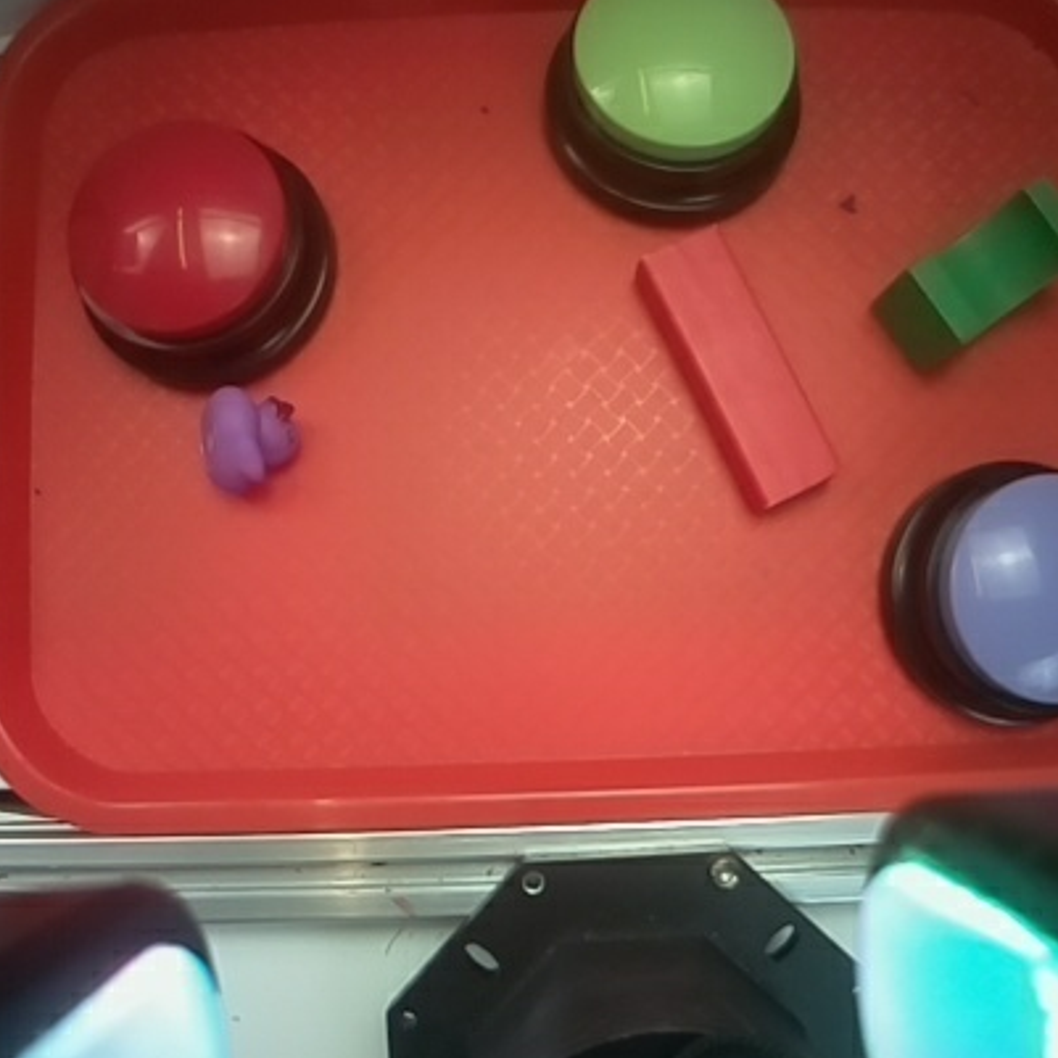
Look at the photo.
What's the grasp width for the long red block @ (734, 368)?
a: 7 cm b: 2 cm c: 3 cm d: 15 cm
c

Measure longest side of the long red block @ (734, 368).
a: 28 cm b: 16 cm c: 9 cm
c

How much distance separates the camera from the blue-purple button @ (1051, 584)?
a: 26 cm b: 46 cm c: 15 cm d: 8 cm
a

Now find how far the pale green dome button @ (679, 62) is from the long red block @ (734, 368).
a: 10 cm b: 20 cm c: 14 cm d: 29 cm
a

